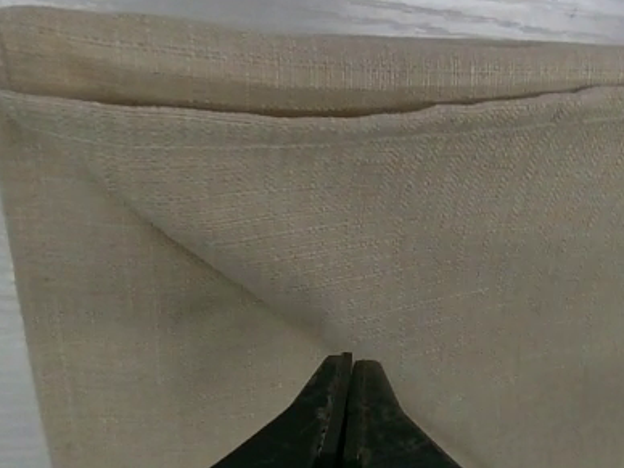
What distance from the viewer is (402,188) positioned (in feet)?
0.56

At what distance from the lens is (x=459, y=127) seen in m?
0.17

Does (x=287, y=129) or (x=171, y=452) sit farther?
(x=171, y=452)

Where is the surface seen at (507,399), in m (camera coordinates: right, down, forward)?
(0.067, 0.057, 0.207)

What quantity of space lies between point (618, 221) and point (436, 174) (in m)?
0.07

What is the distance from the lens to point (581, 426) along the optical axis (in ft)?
0.72

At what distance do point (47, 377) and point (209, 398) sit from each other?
4.4 centimetres

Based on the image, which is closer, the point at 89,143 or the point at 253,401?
the point at 89,143

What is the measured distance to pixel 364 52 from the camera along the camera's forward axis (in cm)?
16.0

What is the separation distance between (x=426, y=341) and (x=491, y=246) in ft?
0.12

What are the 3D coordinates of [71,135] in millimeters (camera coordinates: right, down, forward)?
(-54, -22, 153)

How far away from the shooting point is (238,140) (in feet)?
0.52

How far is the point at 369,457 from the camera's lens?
3.20 inches

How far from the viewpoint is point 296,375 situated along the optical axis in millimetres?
191

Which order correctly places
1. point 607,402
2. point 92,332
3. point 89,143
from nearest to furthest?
point 89,143
point 92,332
point 607,402

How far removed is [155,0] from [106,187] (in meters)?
0.04

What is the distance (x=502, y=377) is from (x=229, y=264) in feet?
0.33

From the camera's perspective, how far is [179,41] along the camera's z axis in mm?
152

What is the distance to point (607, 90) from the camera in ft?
0.56

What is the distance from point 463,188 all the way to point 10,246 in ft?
0.39

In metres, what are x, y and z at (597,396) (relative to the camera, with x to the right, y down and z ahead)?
(0.104, 0.059, 0.215)

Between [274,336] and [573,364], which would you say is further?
[573,364]

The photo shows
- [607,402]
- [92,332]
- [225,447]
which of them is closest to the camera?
[92,332]
